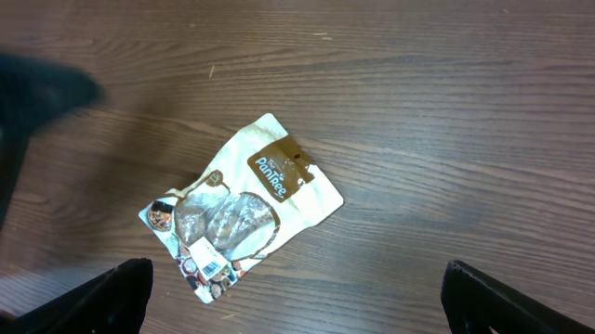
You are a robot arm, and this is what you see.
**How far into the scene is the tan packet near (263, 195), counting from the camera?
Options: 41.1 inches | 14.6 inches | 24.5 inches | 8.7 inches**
14.6 inches

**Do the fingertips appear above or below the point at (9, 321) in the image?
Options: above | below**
above

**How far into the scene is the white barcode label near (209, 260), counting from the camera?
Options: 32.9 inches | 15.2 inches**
15.2 inches

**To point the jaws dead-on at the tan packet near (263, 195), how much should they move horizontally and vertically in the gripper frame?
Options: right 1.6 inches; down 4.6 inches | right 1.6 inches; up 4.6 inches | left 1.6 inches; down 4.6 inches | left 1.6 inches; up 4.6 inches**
left 1.6 inches; down 4.6 inches

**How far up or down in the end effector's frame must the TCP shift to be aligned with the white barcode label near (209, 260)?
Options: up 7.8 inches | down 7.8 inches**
down 7.8 inches

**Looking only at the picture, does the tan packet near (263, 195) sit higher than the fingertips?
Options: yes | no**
yes

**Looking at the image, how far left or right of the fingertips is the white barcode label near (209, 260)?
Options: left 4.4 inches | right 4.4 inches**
left 4.4 inches

